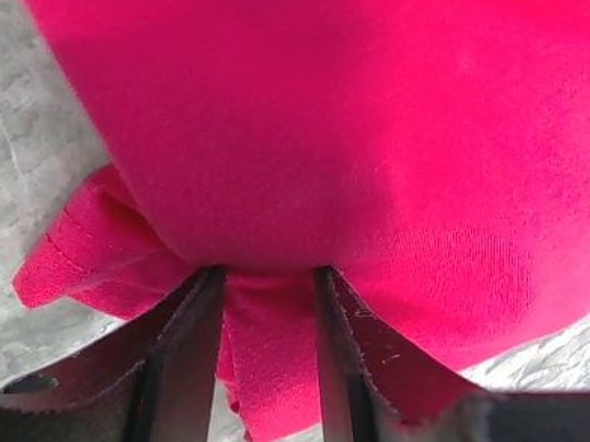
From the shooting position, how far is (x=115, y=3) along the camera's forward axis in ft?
0.342

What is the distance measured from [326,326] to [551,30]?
0.262 feet

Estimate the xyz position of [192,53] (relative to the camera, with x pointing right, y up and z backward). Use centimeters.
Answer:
(-2.0, 3.2, -11.2)

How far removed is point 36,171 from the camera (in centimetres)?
12.2

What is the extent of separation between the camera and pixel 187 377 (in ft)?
0.324

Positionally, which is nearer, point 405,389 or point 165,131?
point 405,389

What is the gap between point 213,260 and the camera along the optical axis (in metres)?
0.139

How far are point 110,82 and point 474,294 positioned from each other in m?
0.104

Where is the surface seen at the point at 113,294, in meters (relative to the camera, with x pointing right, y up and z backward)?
(-0.043, -0.018, -0.141)

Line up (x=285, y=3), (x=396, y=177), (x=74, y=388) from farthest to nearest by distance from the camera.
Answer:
1. (x=396, y=177)
2. (x=285, y=3)
3. (x=74, y=388)

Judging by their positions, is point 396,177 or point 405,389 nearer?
point 405,389

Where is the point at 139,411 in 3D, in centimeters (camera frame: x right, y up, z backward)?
(-1.9, -2.3, -7.2)

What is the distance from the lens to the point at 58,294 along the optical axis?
13.4 centimetres

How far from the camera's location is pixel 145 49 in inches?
4.34

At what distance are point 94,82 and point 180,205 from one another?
0.032m

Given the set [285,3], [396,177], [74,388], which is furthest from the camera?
[396,177]

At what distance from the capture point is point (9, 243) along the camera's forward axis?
127 millimetres

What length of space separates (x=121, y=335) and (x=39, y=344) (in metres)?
0.061

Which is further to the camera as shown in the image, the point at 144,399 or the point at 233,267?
the point at 233,267

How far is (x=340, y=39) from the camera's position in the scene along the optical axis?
0.382 ft

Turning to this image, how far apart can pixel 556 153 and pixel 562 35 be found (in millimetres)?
29

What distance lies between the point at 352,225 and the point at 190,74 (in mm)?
51

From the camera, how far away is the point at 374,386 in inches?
2.97
